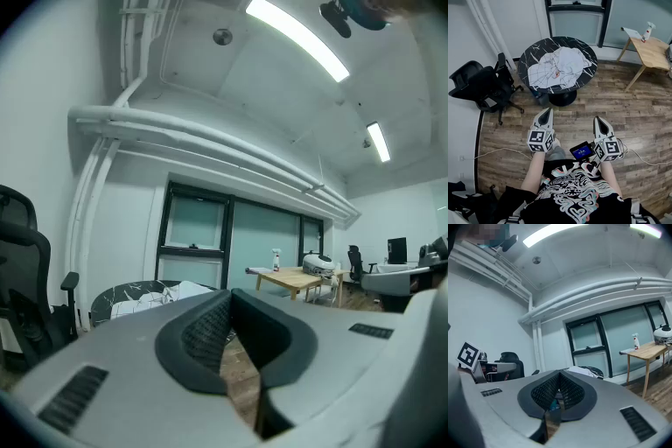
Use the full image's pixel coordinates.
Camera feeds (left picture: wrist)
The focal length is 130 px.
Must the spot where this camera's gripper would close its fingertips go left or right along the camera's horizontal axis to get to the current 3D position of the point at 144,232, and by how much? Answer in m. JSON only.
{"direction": "left", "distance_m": 0.835}

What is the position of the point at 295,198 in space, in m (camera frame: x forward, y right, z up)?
(2.137, 1.269, 0.463)

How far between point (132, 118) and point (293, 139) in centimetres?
270.7

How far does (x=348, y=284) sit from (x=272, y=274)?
3.327 metres

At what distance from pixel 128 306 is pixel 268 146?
246.9 cm

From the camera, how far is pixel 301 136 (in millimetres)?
2035

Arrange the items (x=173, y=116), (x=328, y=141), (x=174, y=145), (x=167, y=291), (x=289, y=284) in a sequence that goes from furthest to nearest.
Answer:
(x=328, y=141) > (x=173, y=116) > (x=174, y=145) > (x=289, y=284) > (x=167, y=291)

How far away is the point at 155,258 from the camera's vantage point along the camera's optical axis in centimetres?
134.4

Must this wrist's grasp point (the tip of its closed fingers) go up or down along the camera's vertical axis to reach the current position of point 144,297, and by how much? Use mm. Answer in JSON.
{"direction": "down", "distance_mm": 293}

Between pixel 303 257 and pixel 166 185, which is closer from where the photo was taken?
pixel 166 185

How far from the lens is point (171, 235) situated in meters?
1.671

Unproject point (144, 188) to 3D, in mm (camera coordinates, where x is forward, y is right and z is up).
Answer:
(1284, -861, 375)

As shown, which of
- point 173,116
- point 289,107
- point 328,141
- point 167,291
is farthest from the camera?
point 328,141

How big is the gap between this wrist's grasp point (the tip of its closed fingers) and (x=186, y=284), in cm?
64.7

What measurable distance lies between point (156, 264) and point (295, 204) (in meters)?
2.345

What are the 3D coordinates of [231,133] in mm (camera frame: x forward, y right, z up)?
(1672, 91, 1306)

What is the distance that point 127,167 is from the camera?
1224 millimetres

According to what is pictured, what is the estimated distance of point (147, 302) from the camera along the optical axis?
1.639ft

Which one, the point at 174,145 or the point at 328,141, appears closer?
the point at 174,145

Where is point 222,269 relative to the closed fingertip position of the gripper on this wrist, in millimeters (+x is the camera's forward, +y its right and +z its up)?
(1711, -39, -602)

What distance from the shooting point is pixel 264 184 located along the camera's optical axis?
72.28 inches

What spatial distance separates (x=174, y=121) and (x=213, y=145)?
45.5 cm

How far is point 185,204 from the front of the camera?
1.769m

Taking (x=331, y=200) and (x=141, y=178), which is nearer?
(x=141, y=178)

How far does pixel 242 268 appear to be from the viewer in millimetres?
1972

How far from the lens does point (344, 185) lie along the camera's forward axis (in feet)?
10.107

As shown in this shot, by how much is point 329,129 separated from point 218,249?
3.032m
